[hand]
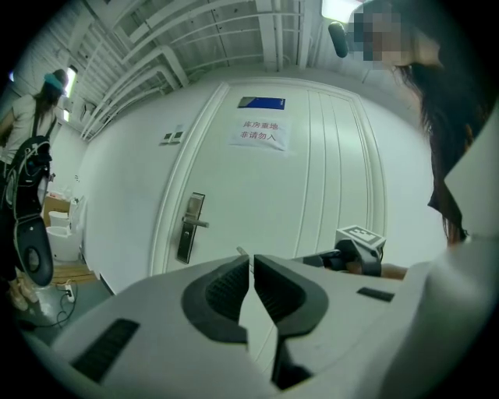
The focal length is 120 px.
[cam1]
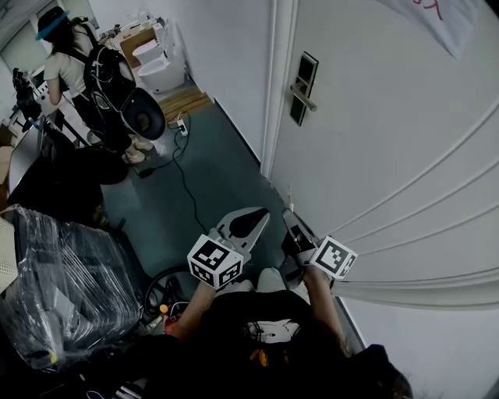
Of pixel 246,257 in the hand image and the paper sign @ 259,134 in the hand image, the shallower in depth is pixel 246,257 in the hand image.
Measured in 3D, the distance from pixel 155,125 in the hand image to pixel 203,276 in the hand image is 1264 millimetres.
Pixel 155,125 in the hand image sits 755 millimetres from the camera.
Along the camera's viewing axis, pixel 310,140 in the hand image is 506 millimetres out.
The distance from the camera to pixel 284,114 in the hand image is 560 millimetres.
